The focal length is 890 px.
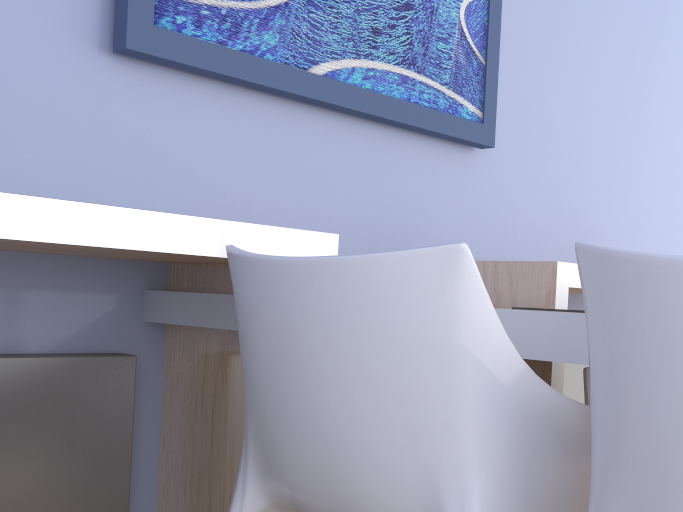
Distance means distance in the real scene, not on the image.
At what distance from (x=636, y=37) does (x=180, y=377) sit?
241cm

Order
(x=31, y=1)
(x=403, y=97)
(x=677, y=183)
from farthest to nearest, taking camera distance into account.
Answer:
(x=677, y=183) > (x=403, y=97) > (x=31, y=1)

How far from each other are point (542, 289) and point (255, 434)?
1155mm

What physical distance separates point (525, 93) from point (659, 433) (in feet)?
7.31

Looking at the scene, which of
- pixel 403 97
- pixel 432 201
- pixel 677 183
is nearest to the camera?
pixel 403 97

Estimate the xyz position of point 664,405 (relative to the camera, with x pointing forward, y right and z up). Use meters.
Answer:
(0.80, 0.29, -0.14)

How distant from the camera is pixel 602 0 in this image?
325 centimetres

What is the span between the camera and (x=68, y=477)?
1676 mm

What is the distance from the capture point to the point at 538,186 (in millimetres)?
2962

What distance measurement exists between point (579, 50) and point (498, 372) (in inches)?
92.9

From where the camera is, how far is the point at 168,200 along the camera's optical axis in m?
1.93

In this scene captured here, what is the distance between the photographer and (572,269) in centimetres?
224

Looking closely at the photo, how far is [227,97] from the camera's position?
2046 millimetres

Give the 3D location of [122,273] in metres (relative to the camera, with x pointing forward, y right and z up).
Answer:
(1.85, -0.46, -0.04)

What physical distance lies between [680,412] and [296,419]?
52 centimetres

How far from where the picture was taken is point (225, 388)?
69.5 inches

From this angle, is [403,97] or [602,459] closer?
[602,459]

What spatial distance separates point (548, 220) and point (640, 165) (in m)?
0.70

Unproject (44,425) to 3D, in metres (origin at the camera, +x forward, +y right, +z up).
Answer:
(1.64, -0.55, -0.32)

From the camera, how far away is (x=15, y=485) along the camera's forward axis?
1.60m

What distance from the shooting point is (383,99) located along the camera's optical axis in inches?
91.0

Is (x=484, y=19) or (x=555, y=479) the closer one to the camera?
(x=555, y=479)

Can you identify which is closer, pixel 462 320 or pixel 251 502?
pixel 462 320
